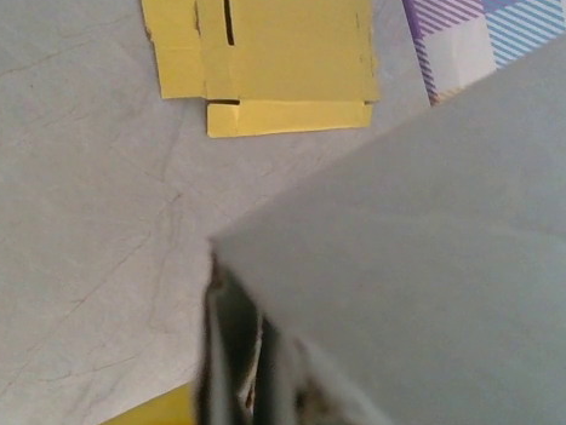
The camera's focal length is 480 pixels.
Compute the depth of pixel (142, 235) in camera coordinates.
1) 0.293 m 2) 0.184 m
1) 0.293 m
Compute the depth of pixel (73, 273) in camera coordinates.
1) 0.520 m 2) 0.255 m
2) 0.255 m
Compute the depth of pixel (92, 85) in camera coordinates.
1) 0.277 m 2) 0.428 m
1) 0.277 m
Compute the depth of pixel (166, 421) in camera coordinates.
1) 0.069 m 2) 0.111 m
1) 0.069 m
